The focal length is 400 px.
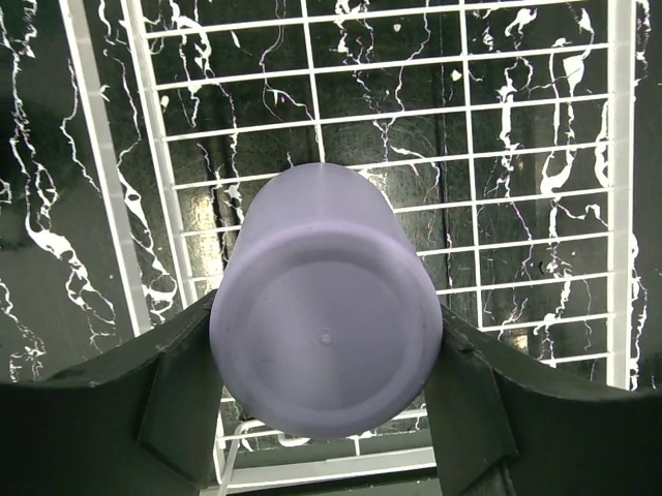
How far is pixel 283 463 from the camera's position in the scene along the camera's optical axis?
0.308 meters

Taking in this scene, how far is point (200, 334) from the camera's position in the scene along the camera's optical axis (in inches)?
4.12

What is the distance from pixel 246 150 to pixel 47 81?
12.9 cm

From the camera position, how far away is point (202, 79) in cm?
25.4

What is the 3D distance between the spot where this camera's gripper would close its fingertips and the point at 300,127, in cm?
15.3

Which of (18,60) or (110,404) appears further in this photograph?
(18,60)

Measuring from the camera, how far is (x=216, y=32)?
0.249 m

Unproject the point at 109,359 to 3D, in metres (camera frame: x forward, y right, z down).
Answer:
(0.084, -0.047, 0.023)

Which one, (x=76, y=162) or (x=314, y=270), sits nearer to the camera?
(x=314, y=270)

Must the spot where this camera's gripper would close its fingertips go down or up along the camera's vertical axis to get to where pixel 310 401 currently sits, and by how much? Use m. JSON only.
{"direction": "down", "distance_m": 0.020}

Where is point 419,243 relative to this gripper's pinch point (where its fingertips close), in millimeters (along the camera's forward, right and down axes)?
(133, 63, -25)

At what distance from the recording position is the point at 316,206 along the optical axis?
0.371 ft

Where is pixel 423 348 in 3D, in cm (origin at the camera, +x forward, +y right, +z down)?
(10.5, 2.4, 2.5)

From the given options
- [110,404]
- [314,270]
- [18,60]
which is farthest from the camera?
[18,60]

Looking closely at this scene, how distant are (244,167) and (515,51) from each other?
7.62 inches

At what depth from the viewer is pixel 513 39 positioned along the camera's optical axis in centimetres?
26.0

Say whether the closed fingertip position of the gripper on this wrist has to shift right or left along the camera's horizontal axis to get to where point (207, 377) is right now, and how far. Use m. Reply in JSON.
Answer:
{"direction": "left", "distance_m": 0.032}

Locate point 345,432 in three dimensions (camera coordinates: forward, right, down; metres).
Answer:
(0.110, 0.004, 0.049)

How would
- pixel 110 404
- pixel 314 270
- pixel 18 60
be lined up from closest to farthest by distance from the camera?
pixel 110 404, pixel 314 270, pixel 18 60

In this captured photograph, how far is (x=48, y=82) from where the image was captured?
0.249 metres

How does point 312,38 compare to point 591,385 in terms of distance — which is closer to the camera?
point 591,385

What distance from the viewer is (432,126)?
26.8cm

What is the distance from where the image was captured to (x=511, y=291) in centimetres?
29.3

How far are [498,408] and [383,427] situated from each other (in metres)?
0.255

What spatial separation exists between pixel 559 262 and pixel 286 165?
207 millimetres

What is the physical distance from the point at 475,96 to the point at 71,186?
27.2 centimetres
